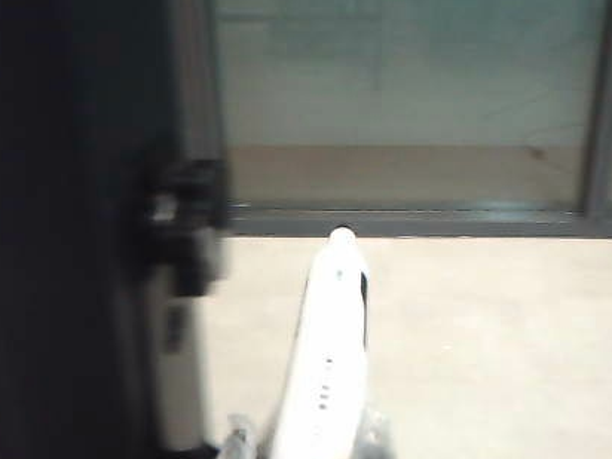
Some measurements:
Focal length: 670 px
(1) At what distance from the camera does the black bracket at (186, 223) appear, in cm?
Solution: It's about 10.7 centimetres away.
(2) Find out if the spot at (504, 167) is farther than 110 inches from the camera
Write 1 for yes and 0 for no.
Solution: 0
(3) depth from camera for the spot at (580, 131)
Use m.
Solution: 1.776 metres from the camera.
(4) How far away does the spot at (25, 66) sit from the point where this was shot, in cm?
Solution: About 8.6 centimetres from the camera.
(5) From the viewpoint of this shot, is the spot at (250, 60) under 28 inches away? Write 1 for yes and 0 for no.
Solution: 0
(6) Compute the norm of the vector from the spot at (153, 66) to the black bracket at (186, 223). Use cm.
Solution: My estimate is 2.4 centimetres.
